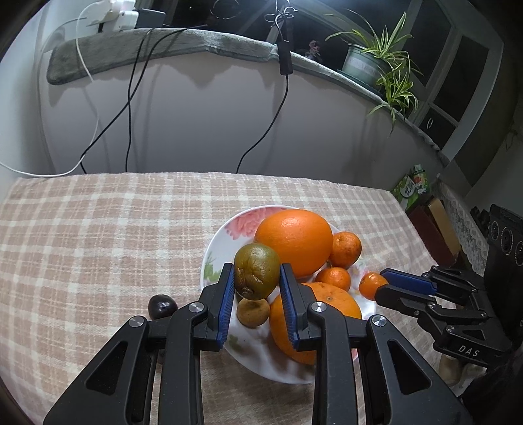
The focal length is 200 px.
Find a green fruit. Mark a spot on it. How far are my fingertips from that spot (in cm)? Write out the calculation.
Where the fingertips would meet: at (257, 270), depth ~ 13.1 cm
Green fruit: at (257, 263), depth ~ 11.0 cm
Forward = object depth - fingertip depth = 11.0 - 13.1 = -2.1 cm
Right of the fingertips ~ 0.0 cm
Down from the fingertips ~ -0.9 cm
Straight-line distance = sqrt(forward**2 + right**2 + down**2) = sqrt((-2.1)**2 + 0.0**2 + (-0.9)**2) = 2.3 cm
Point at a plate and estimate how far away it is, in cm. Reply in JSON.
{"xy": [253, 347], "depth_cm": 12.8}
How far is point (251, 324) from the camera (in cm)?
14.1
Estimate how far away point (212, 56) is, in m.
0.252
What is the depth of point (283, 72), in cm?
28.0
